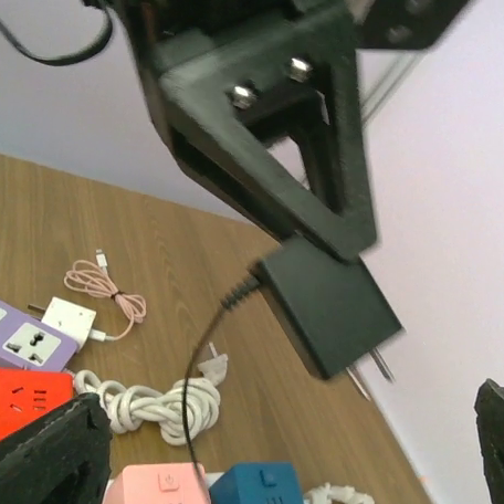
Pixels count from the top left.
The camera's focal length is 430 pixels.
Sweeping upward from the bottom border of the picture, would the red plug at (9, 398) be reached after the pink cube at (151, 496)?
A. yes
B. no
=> A.
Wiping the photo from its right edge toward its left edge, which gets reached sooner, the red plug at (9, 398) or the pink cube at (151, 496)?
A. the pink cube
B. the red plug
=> A.
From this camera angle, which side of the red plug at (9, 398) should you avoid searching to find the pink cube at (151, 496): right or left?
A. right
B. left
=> B.
